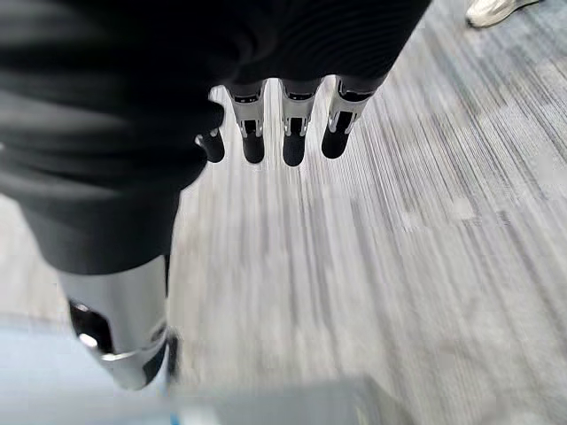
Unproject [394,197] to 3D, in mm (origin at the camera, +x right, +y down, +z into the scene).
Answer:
(288, -64, 644)

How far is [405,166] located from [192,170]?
701mm

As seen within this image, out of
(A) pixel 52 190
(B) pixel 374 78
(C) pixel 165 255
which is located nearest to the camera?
(A) pixel 52 190

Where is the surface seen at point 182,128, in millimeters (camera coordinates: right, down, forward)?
(-15, -17, 48)

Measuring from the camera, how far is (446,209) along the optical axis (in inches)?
22.95

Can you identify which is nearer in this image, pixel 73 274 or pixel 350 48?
pixel 73 274

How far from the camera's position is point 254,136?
17.6 centimetres

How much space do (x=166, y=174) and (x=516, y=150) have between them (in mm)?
756

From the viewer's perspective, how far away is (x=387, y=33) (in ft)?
0.258

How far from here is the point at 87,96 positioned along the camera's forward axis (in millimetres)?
38

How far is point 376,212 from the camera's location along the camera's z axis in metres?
0.652

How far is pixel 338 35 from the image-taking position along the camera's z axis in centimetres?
7.5

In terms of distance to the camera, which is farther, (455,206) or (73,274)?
(455,206)

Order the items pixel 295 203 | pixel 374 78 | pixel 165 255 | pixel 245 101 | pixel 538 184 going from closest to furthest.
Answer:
pixel 165 255 < pixel 374 78 < pixel 245 101 < pixel 538 184 < pixel 295 203

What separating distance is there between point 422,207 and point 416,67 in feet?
1.359

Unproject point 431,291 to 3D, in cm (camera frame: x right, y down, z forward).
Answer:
(31.6, 13.0, 54.7)

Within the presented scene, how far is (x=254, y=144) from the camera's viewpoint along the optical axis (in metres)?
0.185

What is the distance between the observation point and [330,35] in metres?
0.074

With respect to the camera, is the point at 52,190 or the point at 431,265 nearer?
the point at 52,190

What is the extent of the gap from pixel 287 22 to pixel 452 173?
67.7cm

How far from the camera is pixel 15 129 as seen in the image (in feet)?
0.129
